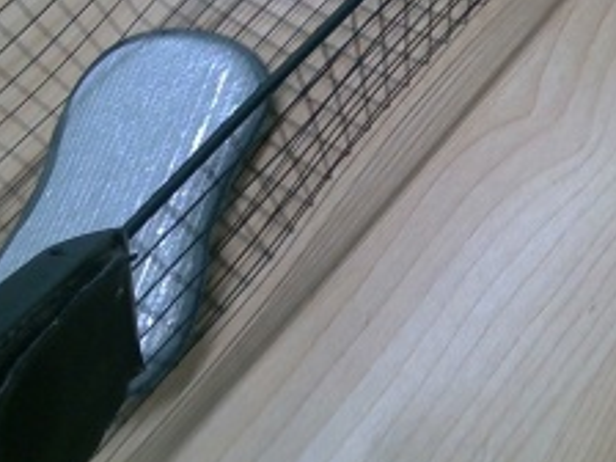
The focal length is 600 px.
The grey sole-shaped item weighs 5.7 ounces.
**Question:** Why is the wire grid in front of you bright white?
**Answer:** The wire grid isn't white; its wires are dark.

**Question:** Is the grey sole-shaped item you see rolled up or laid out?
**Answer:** It is laid out, not rolled up.

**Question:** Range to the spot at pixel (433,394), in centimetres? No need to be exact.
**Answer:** From the viewpoint of this photo, the spot at pixel (433,394) is 20cm away.

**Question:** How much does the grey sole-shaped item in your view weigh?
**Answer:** 5.7 ounces

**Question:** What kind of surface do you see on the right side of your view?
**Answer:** A light wood-grain surface

